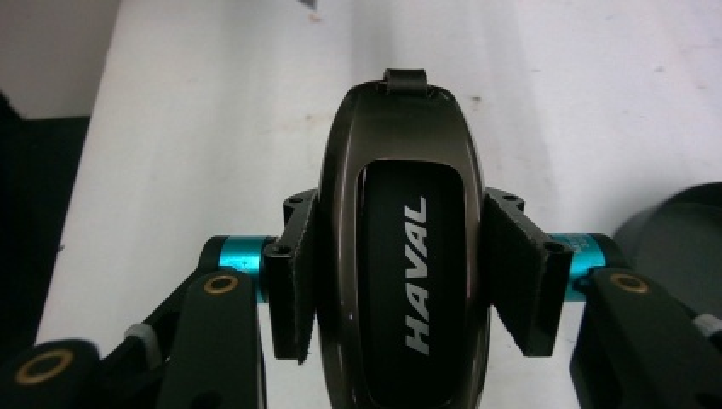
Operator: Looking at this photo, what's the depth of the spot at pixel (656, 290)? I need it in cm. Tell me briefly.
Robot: The spot at pixel (656, 290) sits about 6.5 centimetres away.
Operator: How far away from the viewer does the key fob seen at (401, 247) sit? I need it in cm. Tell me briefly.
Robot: Depth: 8.7 centimetres.
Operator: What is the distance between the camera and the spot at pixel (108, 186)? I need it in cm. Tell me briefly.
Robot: Roughly 22.0 centimetres from the viewpoint.
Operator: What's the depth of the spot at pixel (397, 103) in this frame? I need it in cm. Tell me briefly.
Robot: Around 9.7 centimetres.
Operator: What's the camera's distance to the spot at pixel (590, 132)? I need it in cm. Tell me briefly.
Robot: Roughly 26.1 centimetres from the viewpoint.
